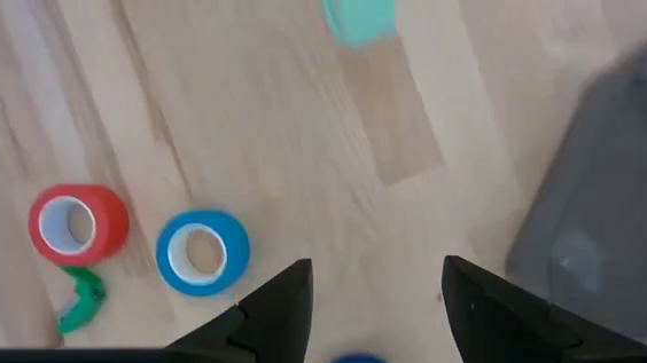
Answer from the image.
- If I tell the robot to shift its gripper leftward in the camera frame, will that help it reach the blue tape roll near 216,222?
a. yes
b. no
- a
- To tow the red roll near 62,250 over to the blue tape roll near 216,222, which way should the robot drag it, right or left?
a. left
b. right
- b
